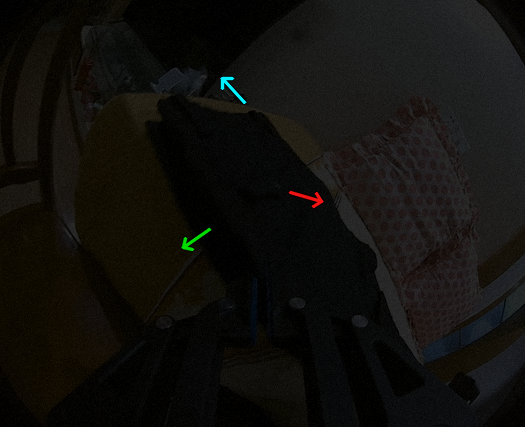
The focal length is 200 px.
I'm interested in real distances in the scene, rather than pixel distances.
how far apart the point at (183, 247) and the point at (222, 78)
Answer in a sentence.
A straight line from the point at (183, 247) to the point at (222, 78) would be 0.842 m long.
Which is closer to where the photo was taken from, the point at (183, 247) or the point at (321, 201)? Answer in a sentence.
Of the two, the point at (183, 247) and the point at (321, 201), the one nearest the camera is the point at (183, 247).
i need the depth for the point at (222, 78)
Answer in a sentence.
The picture puts the point at (222, 78) at a depth of 0.714 m.
